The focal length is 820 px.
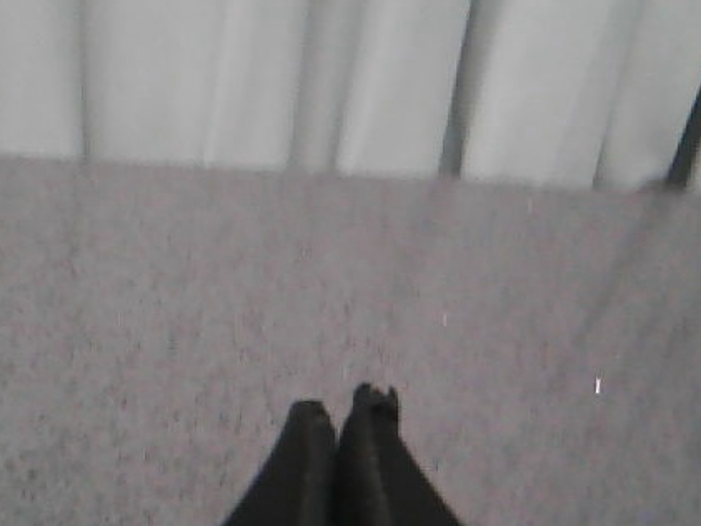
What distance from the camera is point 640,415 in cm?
49.4

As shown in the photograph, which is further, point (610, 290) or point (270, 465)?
point (610, 290)

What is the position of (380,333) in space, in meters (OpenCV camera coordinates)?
(0.018, 0.043, 0.507)

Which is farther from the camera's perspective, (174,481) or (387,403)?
(174,481)

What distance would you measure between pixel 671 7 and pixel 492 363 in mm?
385

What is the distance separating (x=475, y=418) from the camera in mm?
463

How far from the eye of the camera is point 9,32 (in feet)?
1.772

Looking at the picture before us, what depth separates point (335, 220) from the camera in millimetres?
607

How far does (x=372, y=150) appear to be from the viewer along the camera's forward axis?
0.668m

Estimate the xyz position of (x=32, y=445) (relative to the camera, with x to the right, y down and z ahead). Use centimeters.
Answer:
(-14.8, 8.5, 38.8)

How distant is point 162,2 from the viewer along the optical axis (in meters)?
0.576

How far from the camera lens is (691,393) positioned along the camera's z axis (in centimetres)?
52.1

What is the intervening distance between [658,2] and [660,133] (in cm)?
13.2

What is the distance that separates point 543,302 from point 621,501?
0.170 meters

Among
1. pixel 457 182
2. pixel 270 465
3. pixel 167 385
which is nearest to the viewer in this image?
pixel 270 465

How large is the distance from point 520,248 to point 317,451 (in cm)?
54.9

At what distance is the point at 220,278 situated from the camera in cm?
52.1

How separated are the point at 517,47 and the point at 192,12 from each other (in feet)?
0.843

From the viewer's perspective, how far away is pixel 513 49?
653 millimetres

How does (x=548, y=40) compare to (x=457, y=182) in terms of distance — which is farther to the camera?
(x=457, y=182)

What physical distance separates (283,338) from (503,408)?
0.133 meters

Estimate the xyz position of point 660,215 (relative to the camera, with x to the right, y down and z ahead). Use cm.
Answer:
(26.9, -4.2, 72.0)

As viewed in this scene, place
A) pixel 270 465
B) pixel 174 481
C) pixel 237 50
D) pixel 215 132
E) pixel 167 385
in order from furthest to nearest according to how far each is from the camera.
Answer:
pixel 215 132 > pixel 237 50 > pixel 167 385 > pixel 174 481 > pixel 270 465
